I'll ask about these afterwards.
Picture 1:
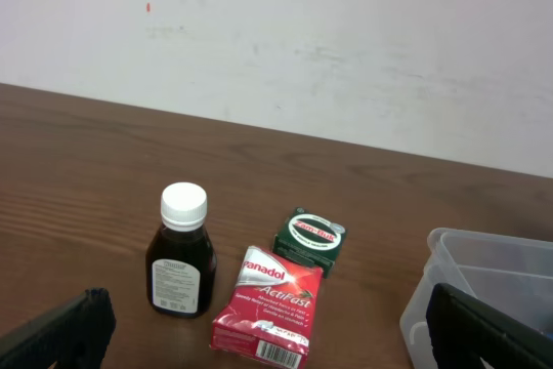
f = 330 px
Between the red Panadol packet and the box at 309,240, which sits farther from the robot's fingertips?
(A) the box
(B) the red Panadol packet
(A) the box
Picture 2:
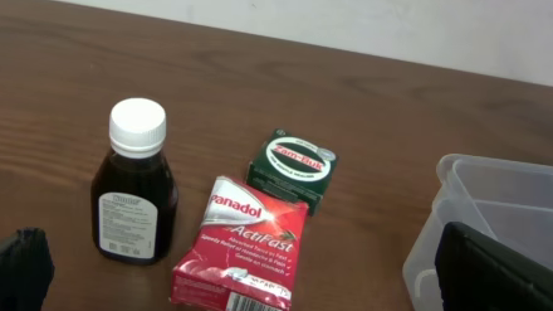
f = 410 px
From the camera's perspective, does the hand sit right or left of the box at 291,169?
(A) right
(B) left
(B) left
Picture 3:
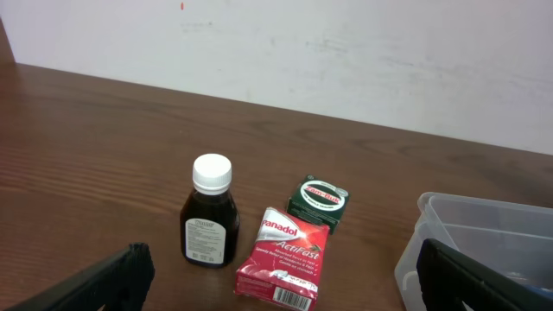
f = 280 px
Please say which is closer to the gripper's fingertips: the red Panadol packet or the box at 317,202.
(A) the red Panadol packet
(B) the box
(A) the red Panadol packet
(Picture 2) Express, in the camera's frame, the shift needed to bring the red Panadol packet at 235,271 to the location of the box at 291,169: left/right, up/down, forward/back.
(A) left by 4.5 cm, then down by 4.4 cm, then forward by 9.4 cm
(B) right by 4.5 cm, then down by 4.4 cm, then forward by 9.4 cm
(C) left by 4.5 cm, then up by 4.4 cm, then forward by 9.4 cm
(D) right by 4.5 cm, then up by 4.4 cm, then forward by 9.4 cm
(D) right by 4.5 cm, then up by 4.4 cm, then forward by 9.4 cm
